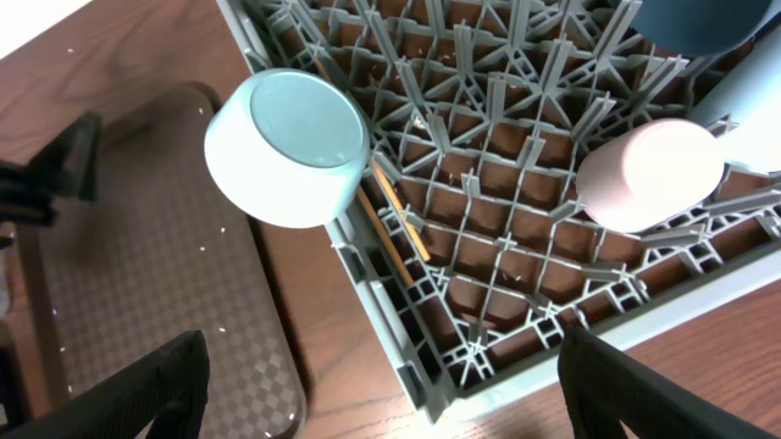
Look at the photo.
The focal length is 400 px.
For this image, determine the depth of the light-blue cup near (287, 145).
It's about 24.9cm away.
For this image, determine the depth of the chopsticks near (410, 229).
It's about 36.0cm away.
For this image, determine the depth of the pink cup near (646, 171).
It's about 24.6cm away.
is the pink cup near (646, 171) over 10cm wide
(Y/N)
N
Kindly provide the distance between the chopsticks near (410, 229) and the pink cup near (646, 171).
Just about 18.6cm.
